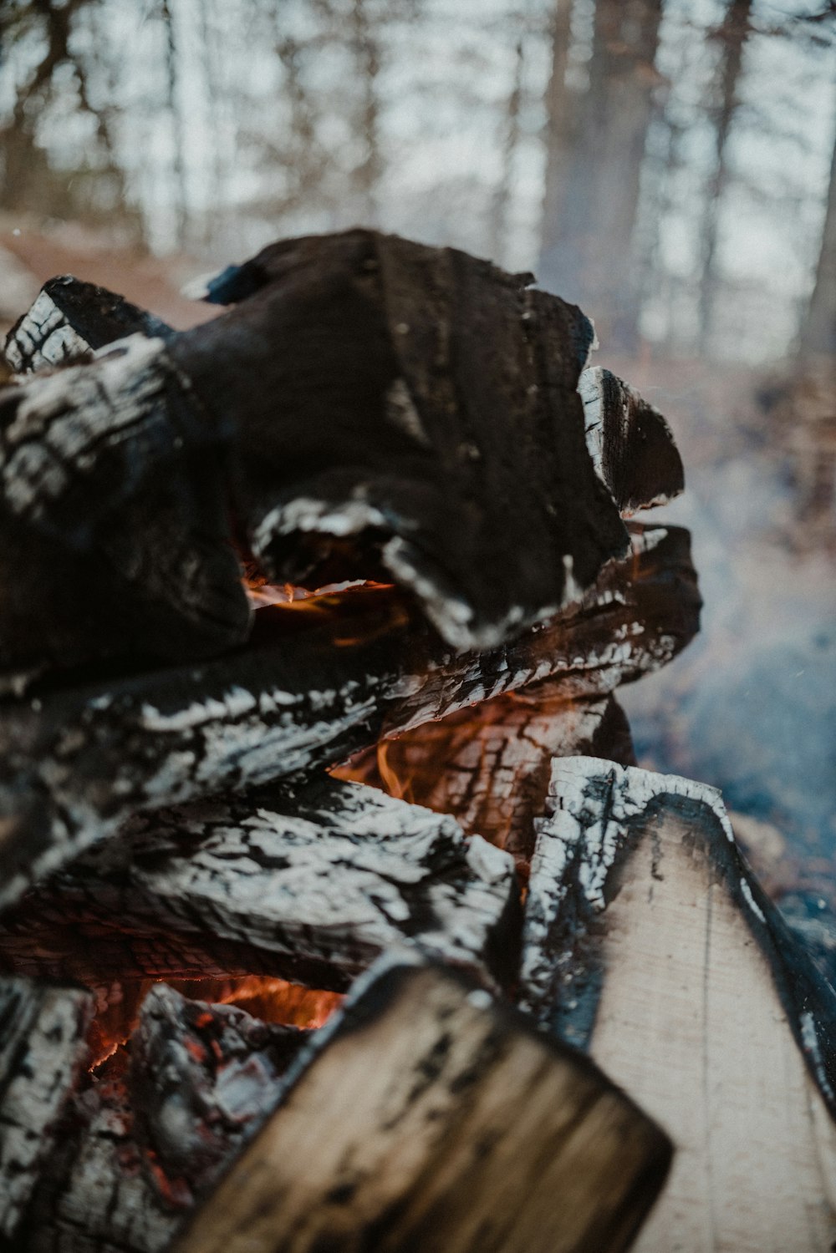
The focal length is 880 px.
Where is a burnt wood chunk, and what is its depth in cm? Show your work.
Position in the image: (408, 426)
Opposite edges: (227, 276), (595, 576)
Size in the image = sqrt((595 - 227)^2 + (576 - 276)^2) = 475 px
Physical size ≈ 17.5 cm
Depth = focal length * physical size / size in the image = 880 * 17.5 / 475 = 32.4 cm
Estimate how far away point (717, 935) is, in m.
0.368
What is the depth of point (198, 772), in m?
0.321
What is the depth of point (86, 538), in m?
0.304
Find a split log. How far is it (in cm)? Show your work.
Position in the image: (497, 759)
Opposite edges: (341, 777), (629, 729)
Size in the image = sqrt((629 - 341)^2 + (777 - 729)^2) = 292 px
Physical size ≈ 16.8 cm
Depth = focal length * physical size / size in the image = 880 * 16.8 / 292 = 50.6 cm
